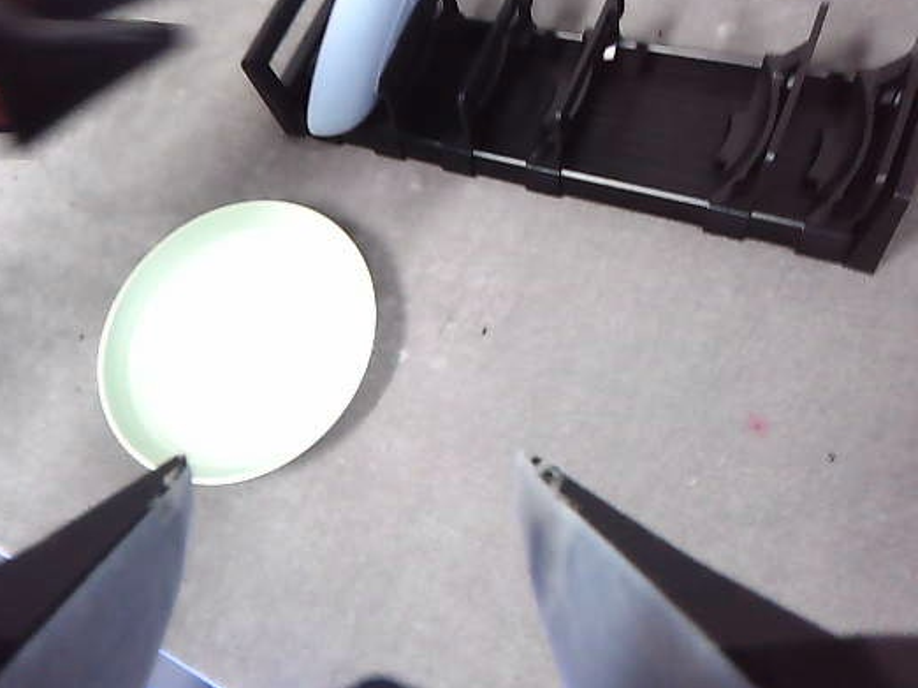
| the green plate @ (240, 333) left-right relation to gripper | left |
| fingers to the green plate @ (240, 333) forward along the approach axis (centimeters) | 40.4 |
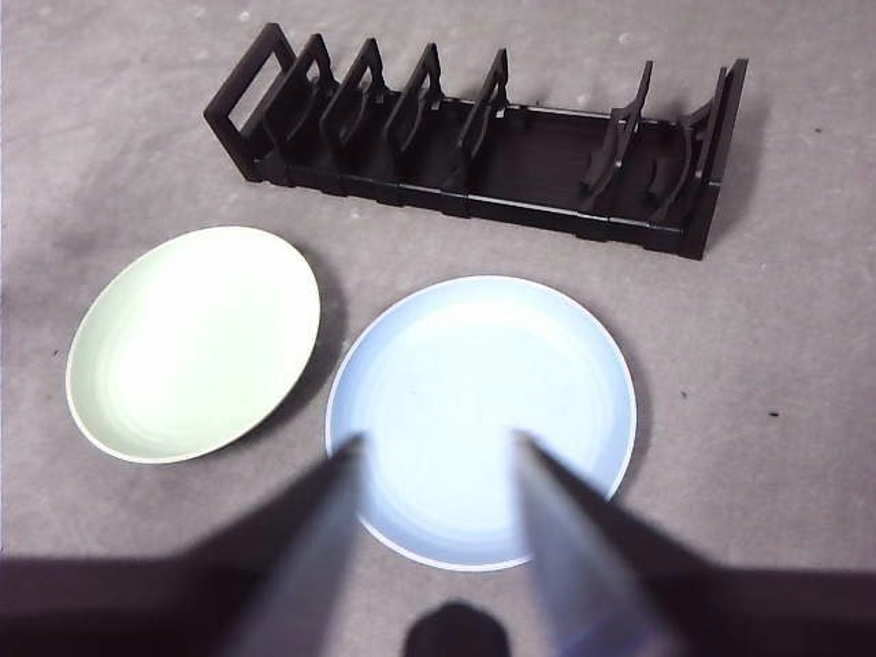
| the plate @ (475, 359) left-right relation to gripper | right |
| fingers to the plate @ (475, 359) forward along the approach axis (centimeters) | 29.7 |
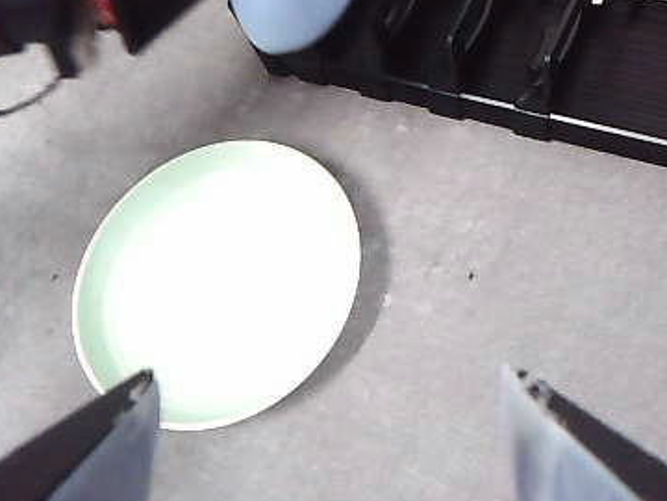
| the plate @ (217, 277) left-right relation to gripper | left |
| fingers to the plate @ (217, 277) forward along the approach axis (centimeters) | 40.7 |
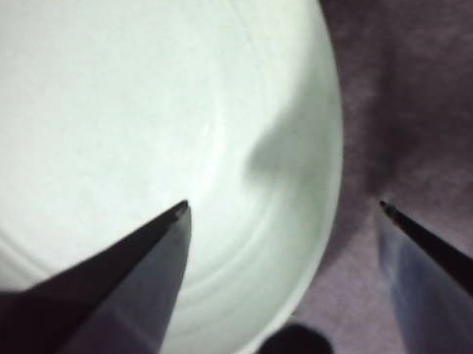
| the plate @ (151, 63) left-right relation to gripper | left |
| fingers to the plate @ (151, 63) forward along the approach axis (centimeters) | 4.6 |
